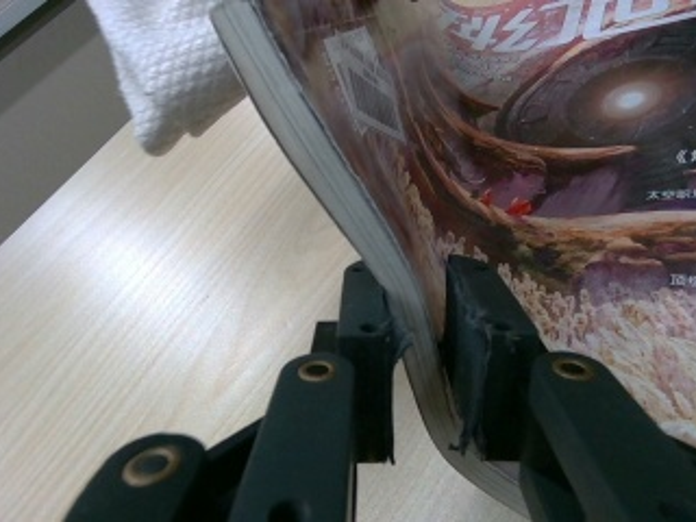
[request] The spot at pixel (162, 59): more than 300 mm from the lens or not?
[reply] No.
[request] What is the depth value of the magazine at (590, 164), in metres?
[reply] About 0.165 m.
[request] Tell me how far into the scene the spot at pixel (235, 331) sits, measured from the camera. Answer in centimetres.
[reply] About 21.8 cm.
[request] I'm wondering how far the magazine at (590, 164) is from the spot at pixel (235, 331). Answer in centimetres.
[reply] About 16.3 cm.
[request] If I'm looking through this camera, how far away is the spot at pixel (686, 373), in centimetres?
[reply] About 9.9 cm.
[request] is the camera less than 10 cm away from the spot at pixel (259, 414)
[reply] No.
